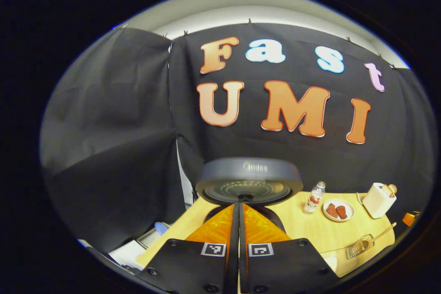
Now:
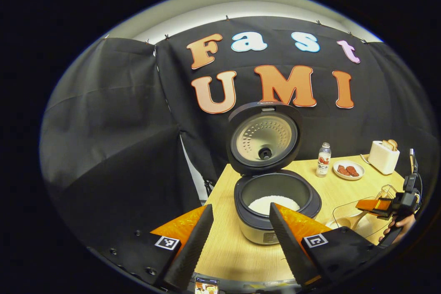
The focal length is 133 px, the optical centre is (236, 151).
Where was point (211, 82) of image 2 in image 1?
[217, 90]
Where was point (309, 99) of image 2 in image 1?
[318, 127]
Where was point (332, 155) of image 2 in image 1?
[327, 192]
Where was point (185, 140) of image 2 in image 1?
[180, 145]
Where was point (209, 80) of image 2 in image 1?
[214, 88]
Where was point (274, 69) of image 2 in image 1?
[286, 87]
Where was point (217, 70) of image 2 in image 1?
[226, 78]
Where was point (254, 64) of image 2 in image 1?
[266, 78]
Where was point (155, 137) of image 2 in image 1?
[149, 139]
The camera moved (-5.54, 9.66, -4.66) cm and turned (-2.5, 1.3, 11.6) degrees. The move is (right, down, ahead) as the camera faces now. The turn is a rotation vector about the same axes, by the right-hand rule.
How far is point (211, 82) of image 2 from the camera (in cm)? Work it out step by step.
Match in image 1: (217, 90)
Lens distortion: too large to triangulate
Depth by eye ≈ 77.9 cm
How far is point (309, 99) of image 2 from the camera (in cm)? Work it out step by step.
Match in image 1: (318, 127)
Lens distortion: too large to triangulate
Depth by eye ≈ 64.6 cm
